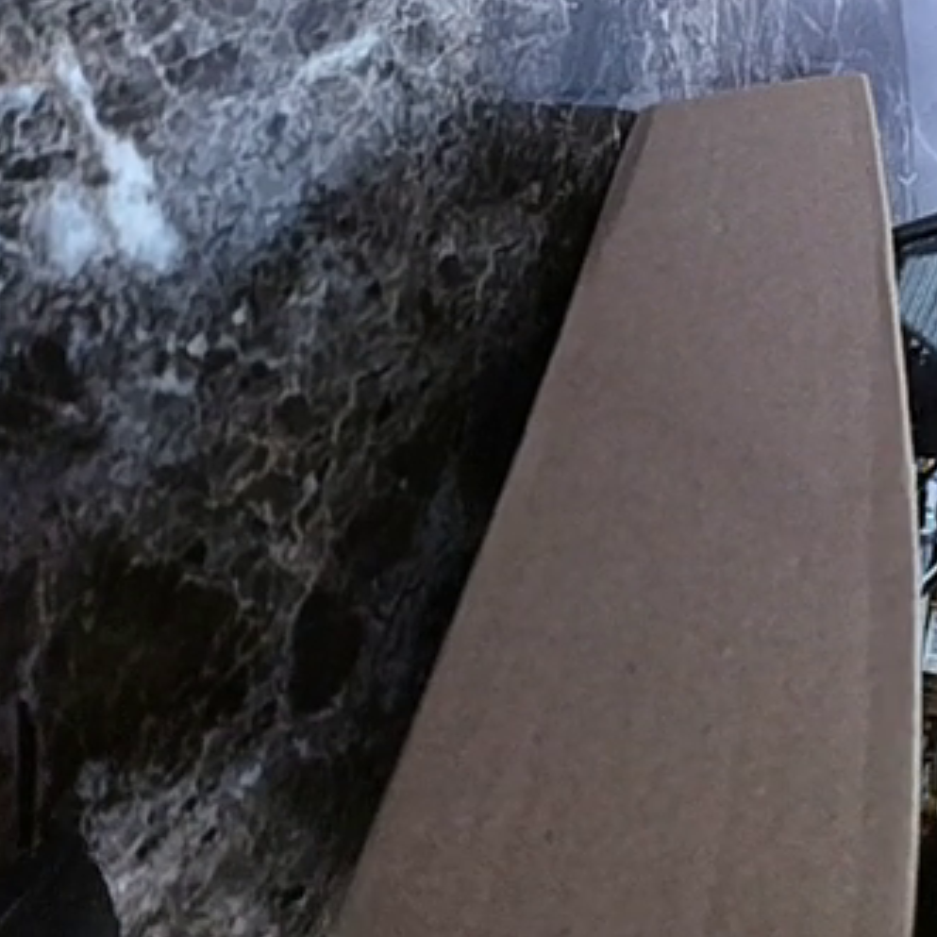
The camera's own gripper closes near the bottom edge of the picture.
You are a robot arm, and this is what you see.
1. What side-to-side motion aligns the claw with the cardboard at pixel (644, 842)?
1.2 centimetres right.
